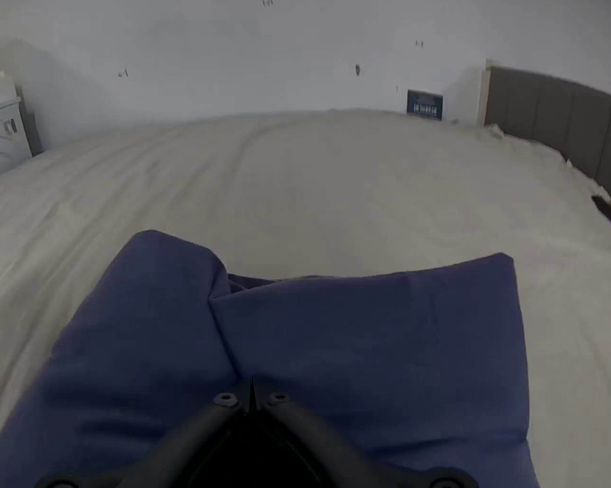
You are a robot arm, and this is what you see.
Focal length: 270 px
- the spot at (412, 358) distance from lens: 0.101 m
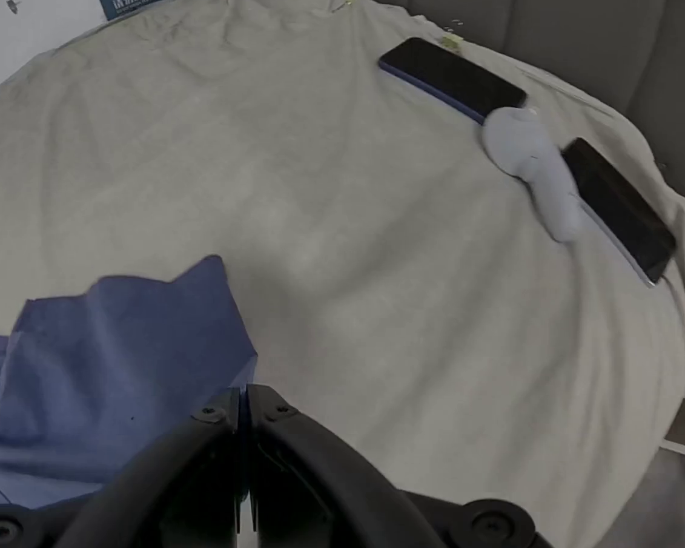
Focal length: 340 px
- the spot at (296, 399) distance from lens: 0.187 m
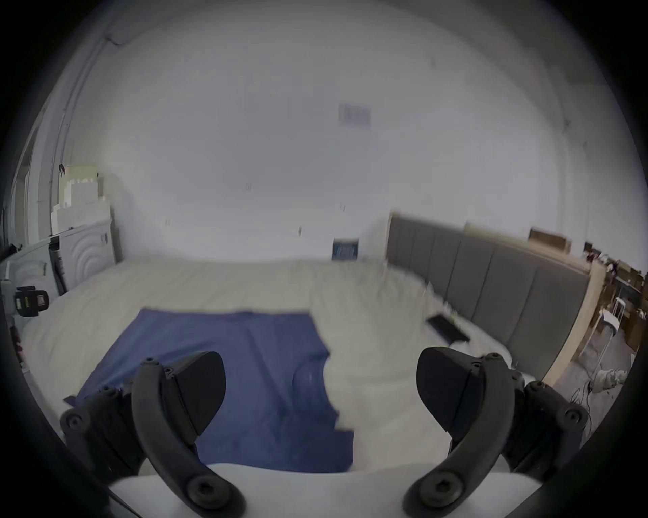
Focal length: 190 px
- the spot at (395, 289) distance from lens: 0.802 m
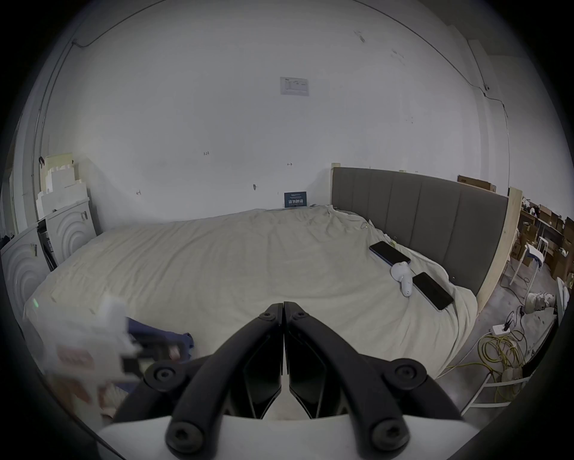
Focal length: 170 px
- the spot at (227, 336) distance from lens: 0.306 m
